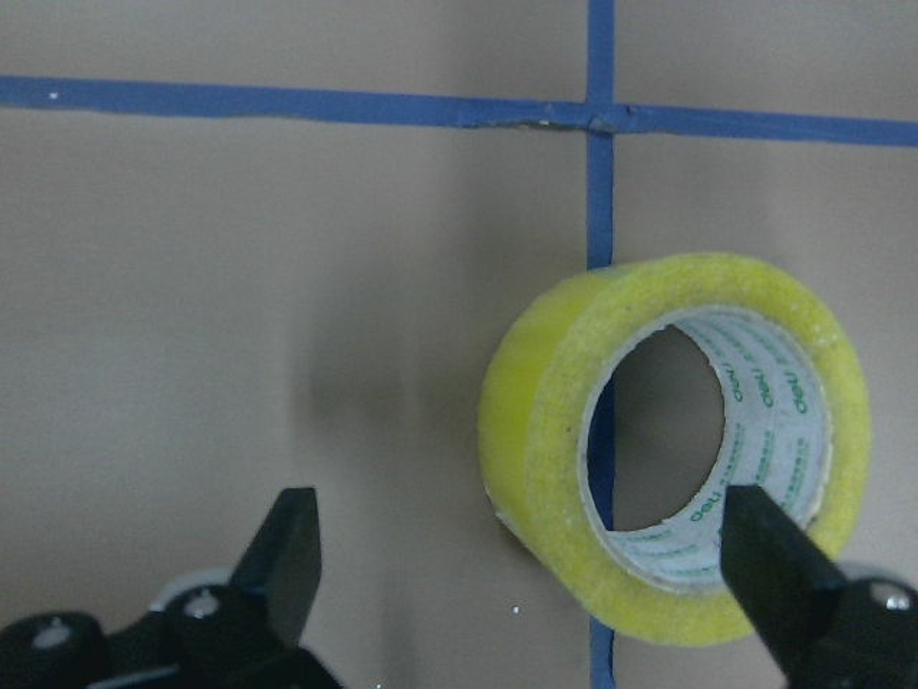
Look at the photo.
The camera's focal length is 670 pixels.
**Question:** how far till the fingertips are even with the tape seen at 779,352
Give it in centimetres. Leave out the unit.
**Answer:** 5.1

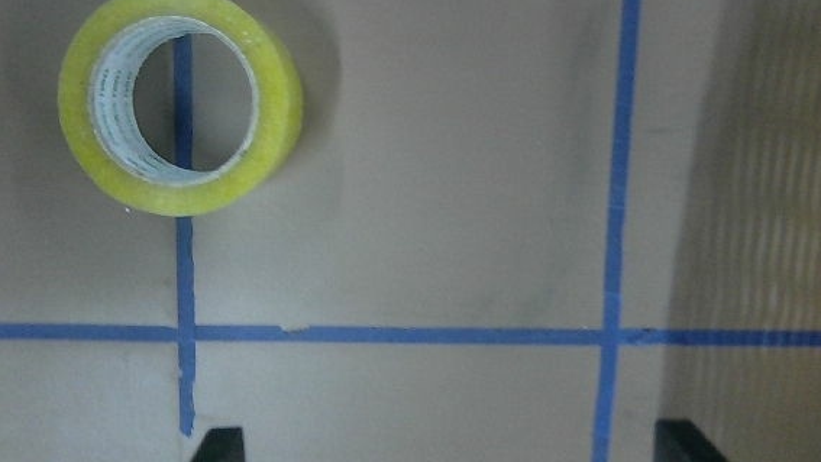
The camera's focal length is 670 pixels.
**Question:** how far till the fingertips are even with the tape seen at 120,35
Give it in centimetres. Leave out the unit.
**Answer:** 16.9

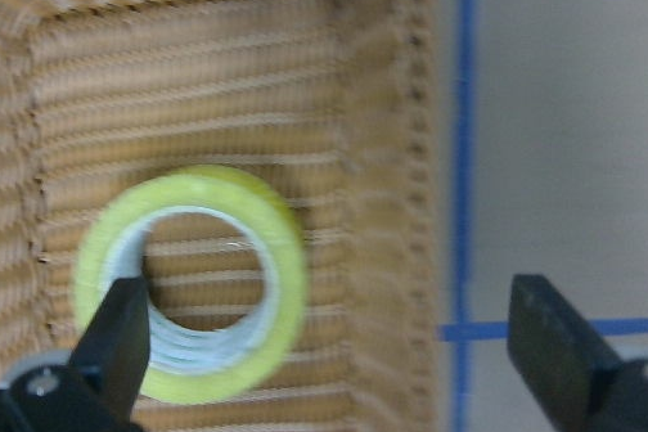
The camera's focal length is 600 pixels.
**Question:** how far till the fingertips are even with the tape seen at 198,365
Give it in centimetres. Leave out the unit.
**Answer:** 11.6

